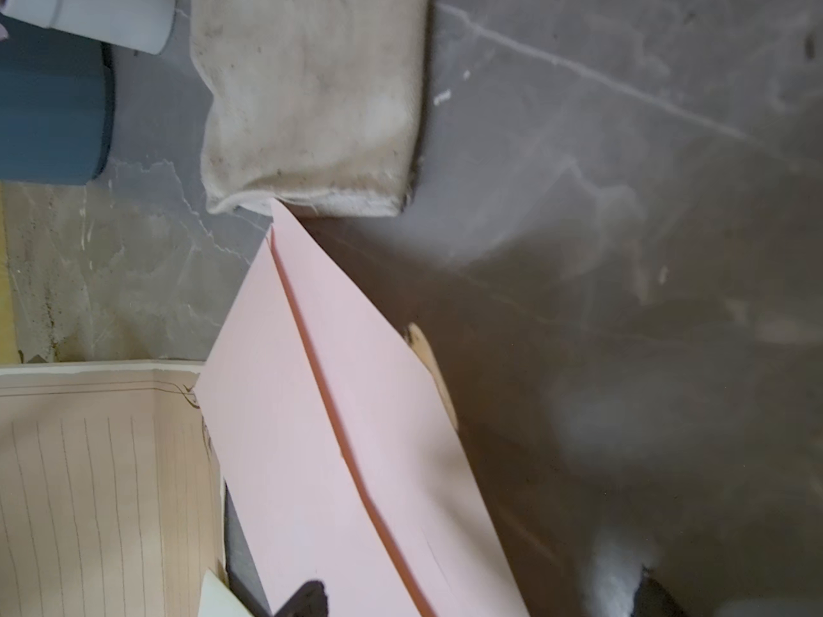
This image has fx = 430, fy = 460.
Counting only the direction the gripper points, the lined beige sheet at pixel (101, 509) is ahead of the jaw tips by 0.14m.
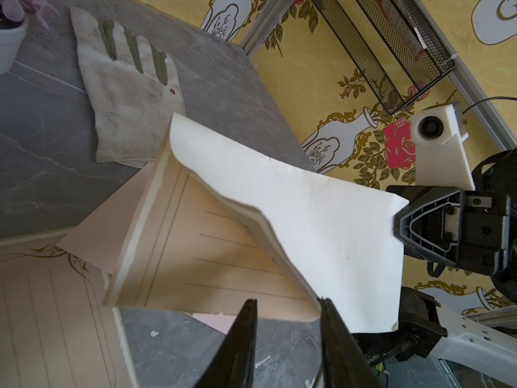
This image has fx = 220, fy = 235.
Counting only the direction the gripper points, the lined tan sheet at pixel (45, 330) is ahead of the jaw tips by 0.04m.
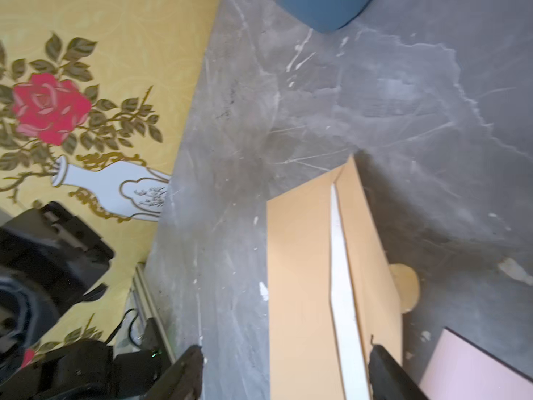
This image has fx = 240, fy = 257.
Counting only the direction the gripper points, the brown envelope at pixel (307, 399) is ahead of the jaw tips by 0.06m.
